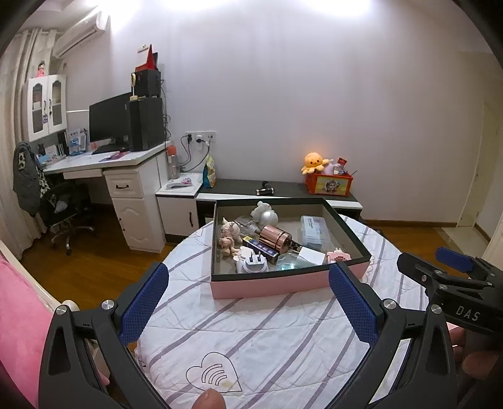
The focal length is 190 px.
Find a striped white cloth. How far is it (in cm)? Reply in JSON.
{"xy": [289, 350], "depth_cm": 20.6}
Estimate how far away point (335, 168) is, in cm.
135.9
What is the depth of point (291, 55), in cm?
107.1
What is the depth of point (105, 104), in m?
1.13
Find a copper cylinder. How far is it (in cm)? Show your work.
Pixel: (275, 238)
Opposite edges: (261, 231), (288, 245)
Size in pixels = √((288 - 261)² + (245 - 231)²) = 30 px
Actual size ≈ 5.8 cm
Depth = focal length × actual size / size in pixels = 190 × 5.8 / 30 = 36.7 cm
